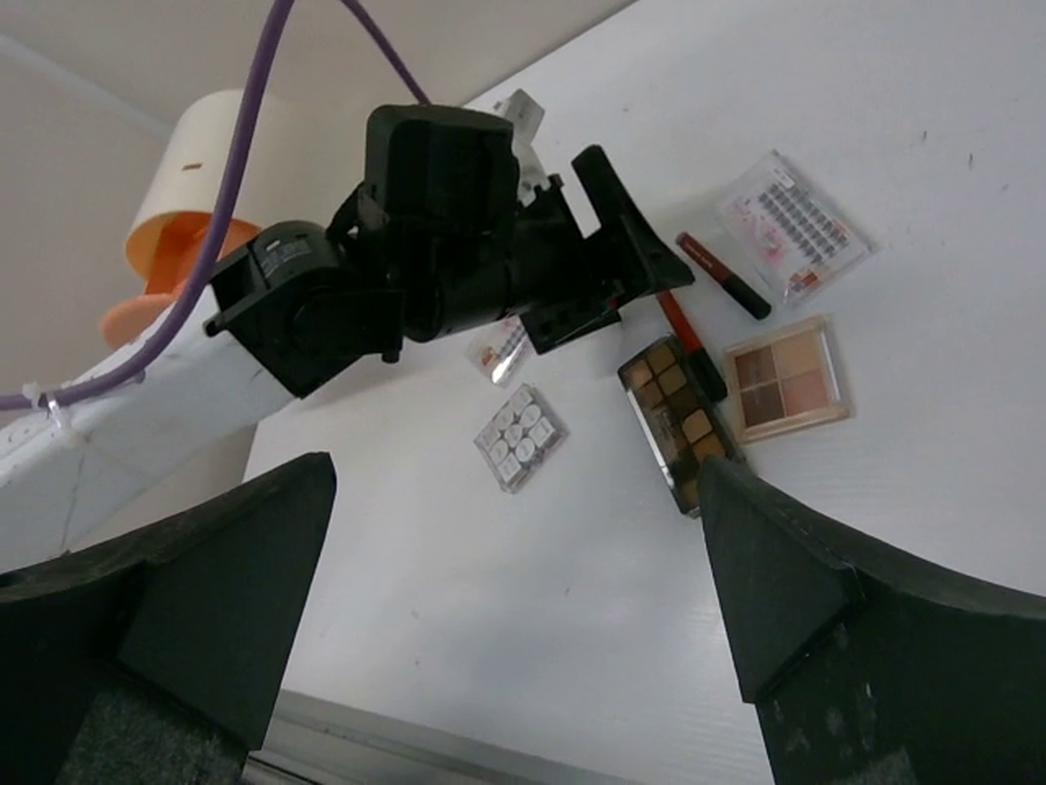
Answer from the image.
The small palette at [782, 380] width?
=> Best guess: 6.5 cm.
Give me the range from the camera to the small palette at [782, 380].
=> It's 40.6 cm away.
